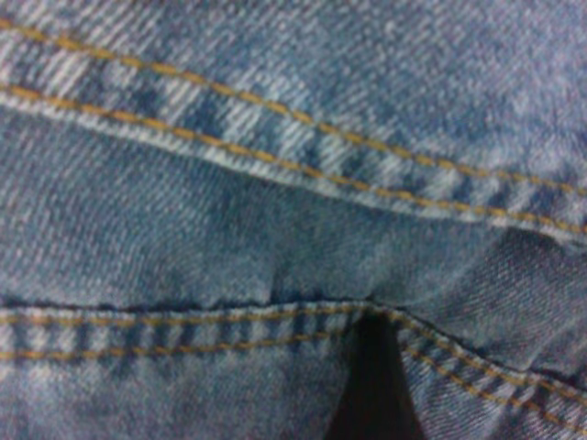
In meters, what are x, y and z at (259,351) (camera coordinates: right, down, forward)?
(-0.008, 0.024, 0.107)

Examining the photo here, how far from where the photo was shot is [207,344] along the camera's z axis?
10.5 centimetres

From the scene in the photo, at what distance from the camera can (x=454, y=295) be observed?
0.363ft

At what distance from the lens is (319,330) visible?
0.11m

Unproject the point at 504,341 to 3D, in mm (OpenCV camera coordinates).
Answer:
(42, 23, 115)

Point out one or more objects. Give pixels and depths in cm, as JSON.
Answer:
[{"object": "denim", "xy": [275, 230], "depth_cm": 10.1}]

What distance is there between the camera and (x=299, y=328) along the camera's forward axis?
10.8 centimetres

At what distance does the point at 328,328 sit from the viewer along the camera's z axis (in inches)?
4.28

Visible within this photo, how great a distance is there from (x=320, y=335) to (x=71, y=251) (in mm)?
47

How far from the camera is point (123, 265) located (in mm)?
96

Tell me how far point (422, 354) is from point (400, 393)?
1.02 inches

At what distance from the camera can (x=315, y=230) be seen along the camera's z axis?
0.10m

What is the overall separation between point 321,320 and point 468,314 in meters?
0.03

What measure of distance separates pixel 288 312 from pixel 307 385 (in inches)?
0.64

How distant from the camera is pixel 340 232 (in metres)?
0.10
